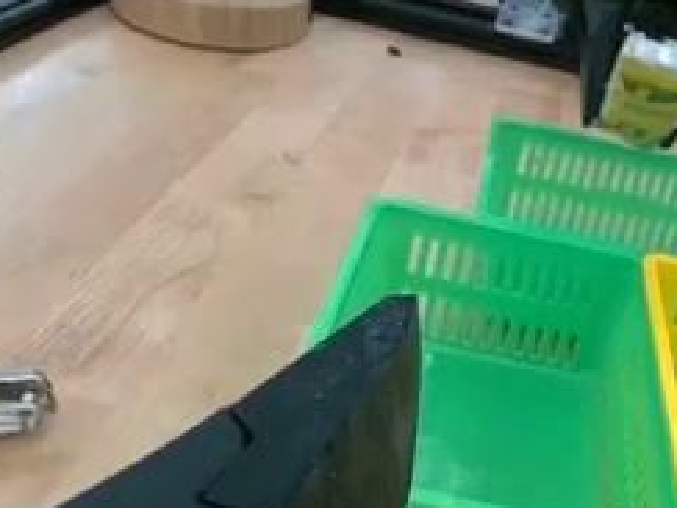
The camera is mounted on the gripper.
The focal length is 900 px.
(1) is the point at 73,6 nearer to camera compared to the point at 287,129
Solution: No.
(2) is the point at 486,4 nearer to camera compared to the point at 317,478
Solution: No.
(3) is the point at 92,464 nearer to camera compared to the point at 633,106
Solution: Yes.
